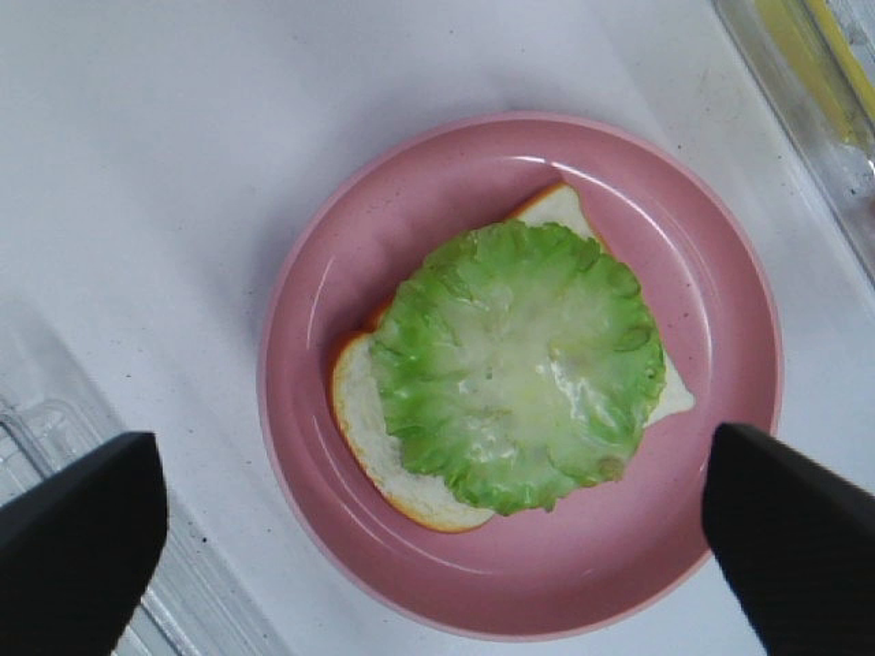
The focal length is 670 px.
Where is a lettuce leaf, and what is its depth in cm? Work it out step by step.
Position in the image: (518, 364)
Endpoints: (387, 423), (647, 309)
Apparent size = √((647 - 387)² + (423 - 309)²) = 284 px
Actual size ≈ 11.4 cm
Distance = focal length × actual size / apparent size = 670 × 11.4 / 284 = 26.9 cm
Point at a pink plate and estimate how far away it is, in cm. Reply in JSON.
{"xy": [294, 315], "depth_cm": 27.1}
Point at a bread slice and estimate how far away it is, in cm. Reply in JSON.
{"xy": [358, 412], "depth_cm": 26.4}
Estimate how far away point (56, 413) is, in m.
0.275
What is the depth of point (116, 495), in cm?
10.3
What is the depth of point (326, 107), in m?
0.283
